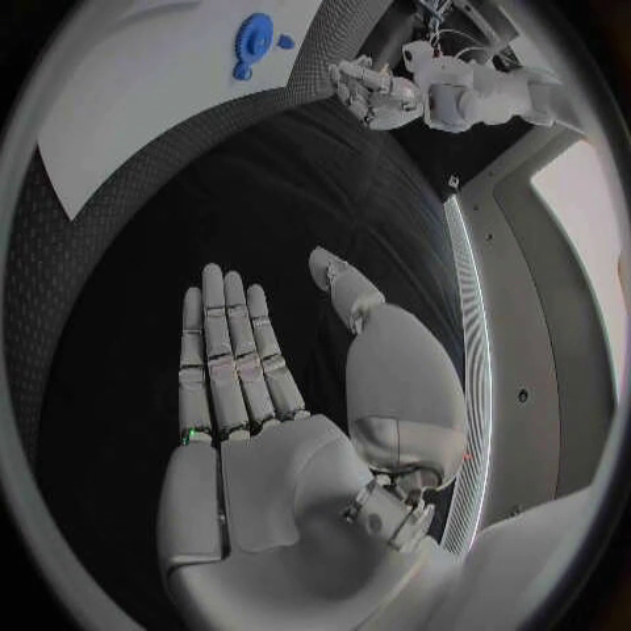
### The surface at [188, 150]: less than 3 inches from camera?
nope

### Camera distance of the surface at [200, 137]?
approx. 6.7 inches

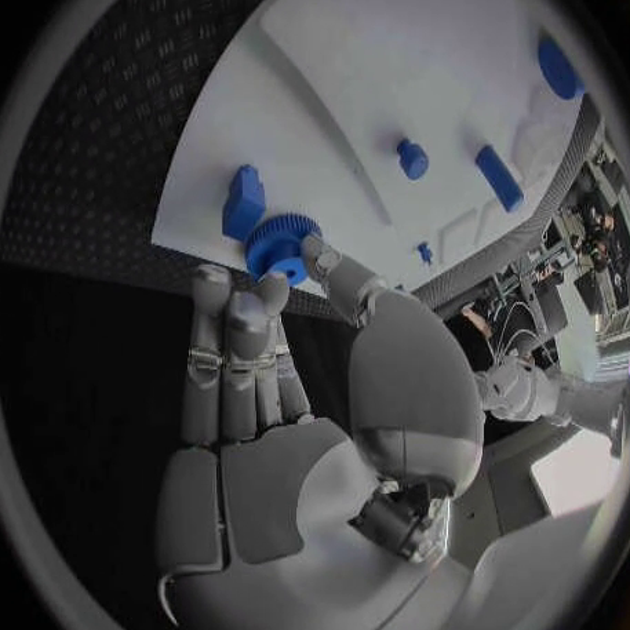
### The surface at [218, 167]: less than 2 inches from camera?
nope

### Camera distance of the surface at [266, 175]?
approx. 3.3 inches

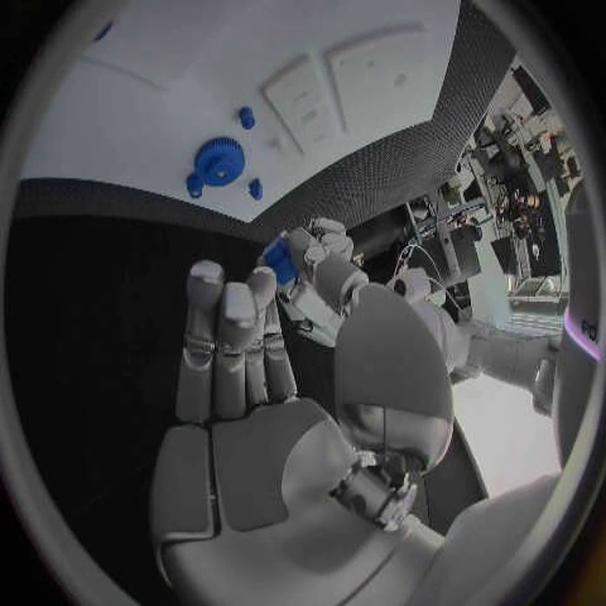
### The surface at [237, 211]: less than 20 inches from camera?
yep

### Camera distance of the surface at [301, 193]?
approx. 12.6 inches

